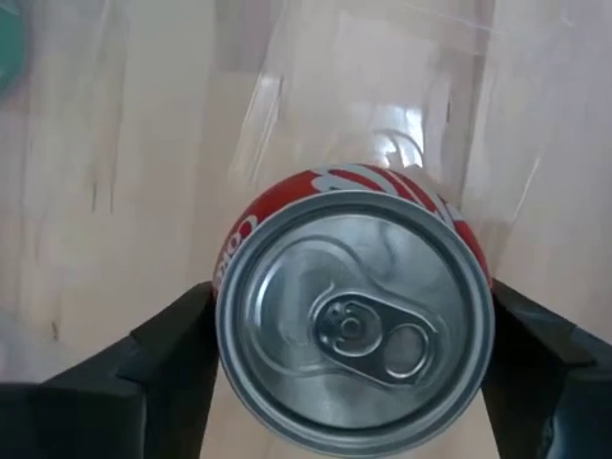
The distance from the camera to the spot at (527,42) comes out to 19cm.
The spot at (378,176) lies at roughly 9cm from the camera.
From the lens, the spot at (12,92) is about 21cm away.
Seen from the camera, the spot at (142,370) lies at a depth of 6cm.
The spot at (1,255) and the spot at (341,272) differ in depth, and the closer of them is the spot at (341,272).
